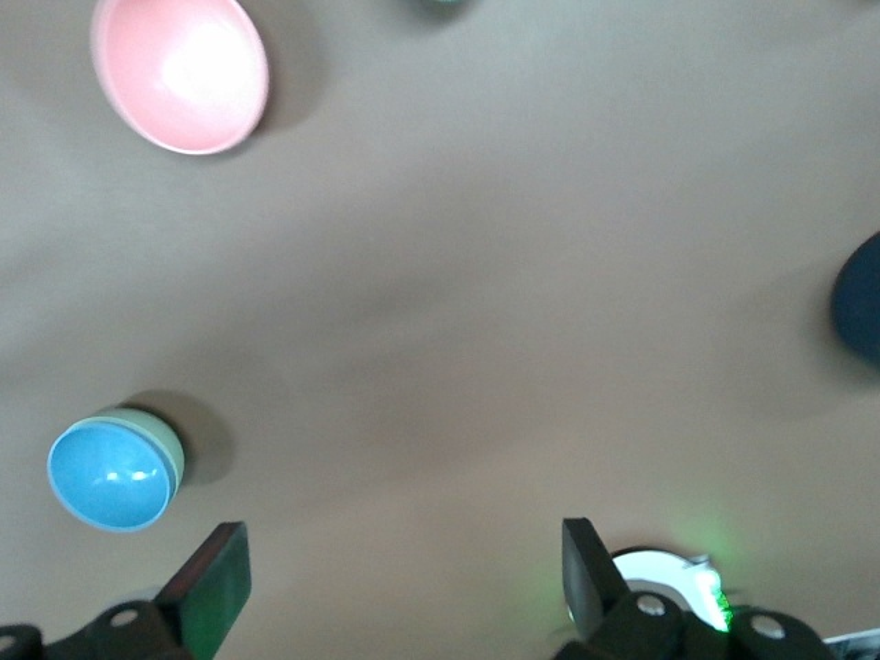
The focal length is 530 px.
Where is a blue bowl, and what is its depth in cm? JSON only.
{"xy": [112, 473], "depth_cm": 61.1}
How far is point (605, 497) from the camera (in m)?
0.636
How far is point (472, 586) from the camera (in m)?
0.710
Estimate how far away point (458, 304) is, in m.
0.544
